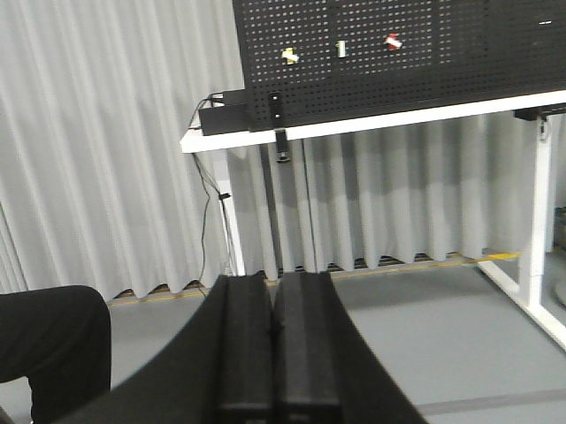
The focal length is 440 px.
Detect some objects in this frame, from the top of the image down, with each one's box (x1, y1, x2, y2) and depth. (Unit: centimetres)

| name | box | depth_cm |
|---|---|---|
| black pegboard | [233, 0, 566, 130] | 107.5 |
| white corrugated panel | [0, 0, 242, 299] | 192.1 |
| black box | [199, 90, 249, 136] | 113.9 |
| white corrugated panel | [229, 112, 535, 278] | 193.8 |

